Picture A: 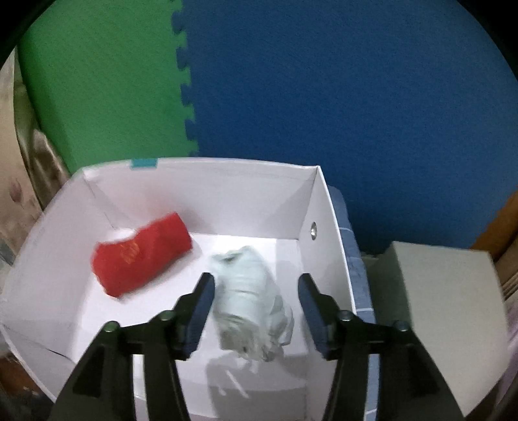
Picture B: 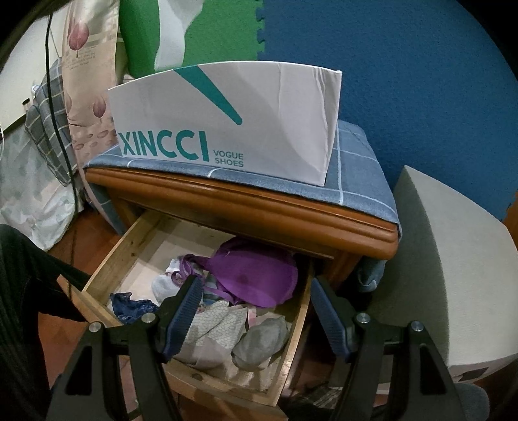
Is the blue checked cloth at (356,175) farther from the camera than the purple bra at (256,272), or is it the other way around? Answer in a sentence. The purple bra is further.
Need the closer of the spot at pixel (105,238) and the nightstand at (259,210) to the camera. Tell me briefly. Going with the nightstand at (259,210).
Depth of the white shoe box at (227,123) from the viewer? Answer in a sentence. That's 17.0 cm.
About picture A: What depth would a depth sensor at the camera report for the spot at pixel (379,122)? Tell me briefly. Estimated at 26.5 cm.
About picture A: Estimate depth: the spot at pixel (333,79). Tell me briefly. Maybe 23.2 cm.
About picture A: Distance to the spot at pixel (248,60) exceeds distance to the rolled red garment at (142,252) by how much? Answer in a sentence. The gap is 4.7 cm.
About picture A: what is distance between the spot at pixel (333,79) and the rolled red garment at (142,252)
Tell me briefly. Roughly 35.2 cm in a straight line.
